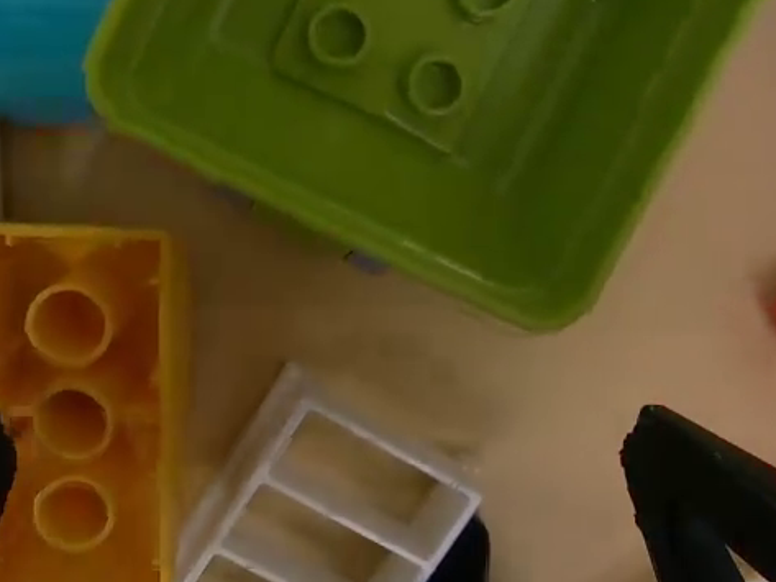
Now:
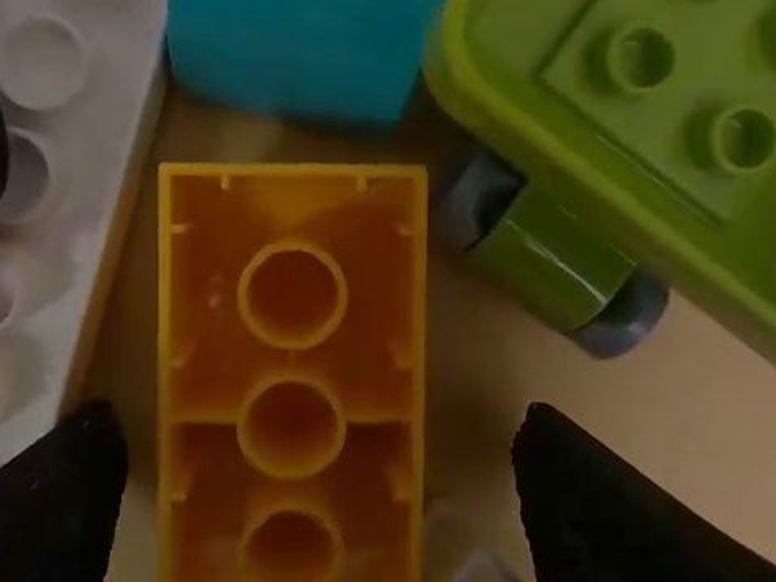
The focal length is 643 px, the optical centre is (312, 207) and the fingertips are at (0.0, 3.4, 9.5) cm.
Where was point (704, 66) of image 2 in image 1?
[398, 29]
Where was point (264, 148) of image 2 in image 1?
[91, 155]
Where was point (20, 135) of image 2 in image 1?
out of view
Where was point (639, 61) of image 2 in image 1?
[342, 35]
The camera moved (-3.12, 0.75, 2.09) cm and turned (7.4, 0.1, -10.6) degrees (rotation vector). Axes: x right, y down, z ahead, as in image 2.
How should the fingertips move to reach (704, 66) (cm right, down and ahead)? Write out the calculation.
In image 1: (398, 29)
Lens distortion: small
Corrected for the turn = (398, 29) rotated by (-7.4, -0.1, 10.6) degrees = (418, 133)
Parallax in x = 418 − 704 = -286 px
Pixels from centre = 418 − 312 = 106 px
Depth = (focal length × move right − pixels from centre × move ahead) ÷ parallax = (643 × (-3.12) − 106 × 2.09) ÷ (-286) = (-2006.16 − 221.54) ÷ (-286) = -2227.7 ÷ (-286) = 7.8 cm
Right of the camera = (x − centre x) × depth ÷ focal length = (704 − 312) × 7.8 ÷ 643 = 4.8 cm
Down from the camera = (y − centre y) × depth ÷ focal length = (66 − 207) × 7.8 ÷ 643 = -1.7 cm
Offset = (right, down, depth) − fingertips = (4.8, -1.7, 7.8) − (0.0, 3.4, 9.5) = (4.8, -5.1, -1.7) cm
Between the fingers? no
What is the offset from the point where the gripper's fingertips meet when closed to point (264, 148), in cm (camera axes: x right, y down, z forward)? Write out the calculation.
In image 1: (91, 155)
Lens distortion: small
Corrected for the turn = (91, 155) rotated by (-7.4, -0.1, 10.6) degrees = (97, 198)
Parallax in x = 97 − 264 = -167 px
Pixels from centre = 97 − 312 = -215 px
Depth = (focal length × move right − pixels from centre × move ahead) ÷ parallax = (643 × (-3.12) − (-215) × 2.09) ÷ (-167) = (-2006.16 − (-449.35)) ÷ (-167) = -1556.81 ÷ (-167) = 9.3 cm
Right of the camera = (x − centre x) × depth ÷ focal length = (264 − 312) × 9.3 ÷ 643 = -0.7 cm
Down from the camera = (y − centre y) × depth ÷ focal length = (148 − 207) × 9.3 ÷ 643 = -0.9 cm
Offset = (right, down, depth) − fingertips = (-0.7, -0.9, 9.3) − (0.0, 3.4, 9.5) = (-0.7, -4.3, -0.2) cm
Between the fingers? no
